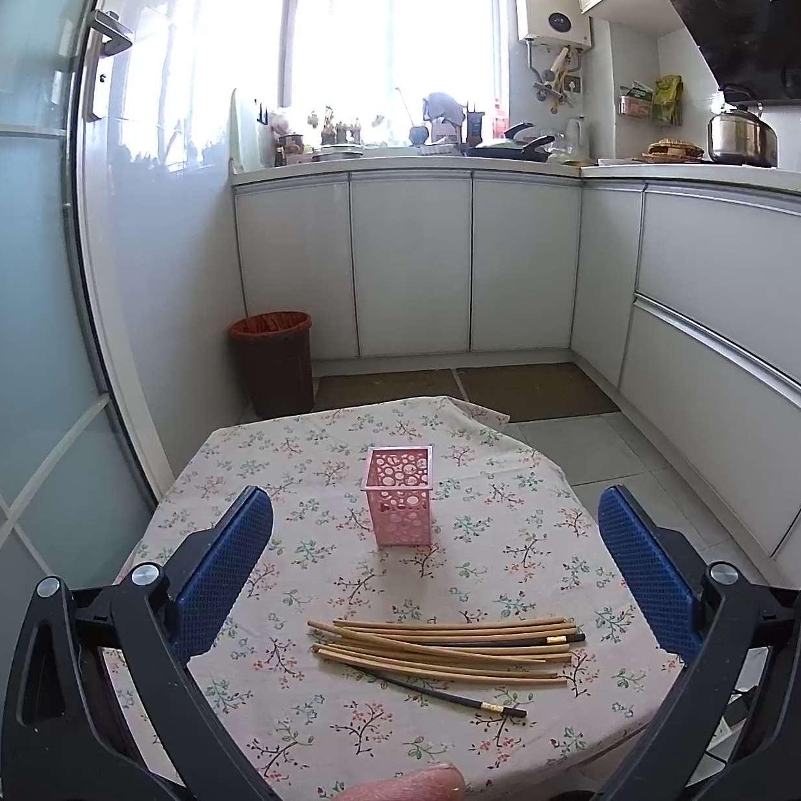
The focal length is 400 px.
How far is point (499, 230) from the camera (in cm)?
129.2
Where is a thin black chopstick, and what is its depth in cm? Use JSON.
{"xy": [431, 693], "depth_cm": 28.3}
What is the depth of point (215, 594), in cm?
7.4
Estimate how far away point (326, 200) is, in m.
1.173
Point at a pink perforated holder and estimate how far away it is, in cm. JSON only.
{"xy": [399, 475], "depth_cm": 48.8}
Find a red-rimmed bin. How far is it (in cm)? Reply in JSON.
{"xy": [272, 343], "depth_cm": 106.5}
